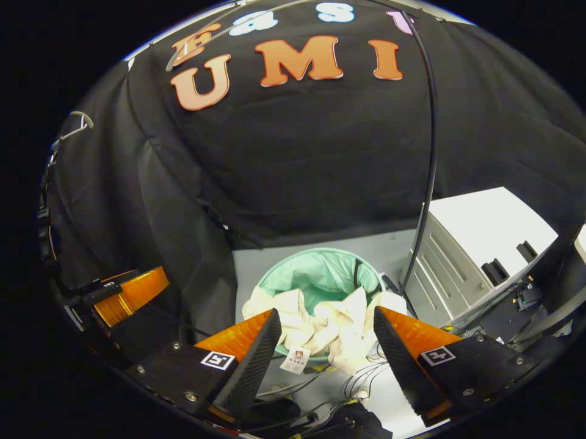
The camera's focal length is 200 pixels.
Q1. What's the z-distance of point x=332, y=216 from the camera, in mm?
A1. roughly 1201 mm

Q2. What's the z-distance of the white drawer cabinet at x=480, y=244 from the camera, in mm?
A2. roughly 388 mm

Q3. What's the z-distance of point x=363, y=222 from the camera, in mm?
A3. roughly 1228 mm

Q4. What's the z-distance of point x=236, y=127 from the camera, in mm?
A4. roughly 834 mm

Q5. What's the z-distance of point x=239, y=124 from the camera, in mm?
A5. roughly 823 mm

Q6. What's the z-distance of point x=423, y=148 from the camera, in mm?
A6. roughly 850 mm

